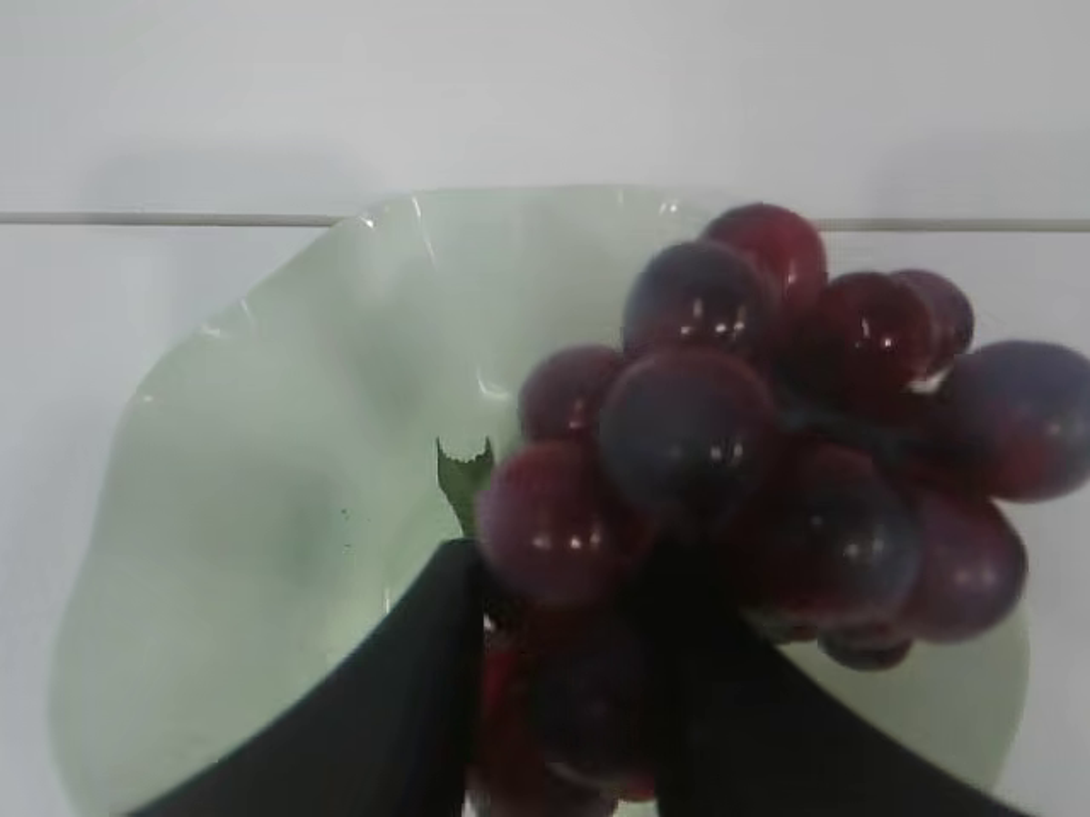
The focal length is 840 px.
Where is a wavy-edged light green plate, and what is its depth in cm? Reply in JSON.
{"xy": [275, 509], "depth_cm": 22.7}
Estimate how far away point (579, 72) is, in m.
0.314
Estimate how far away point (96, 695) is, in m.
0.190
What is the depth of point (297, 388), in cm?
23.1
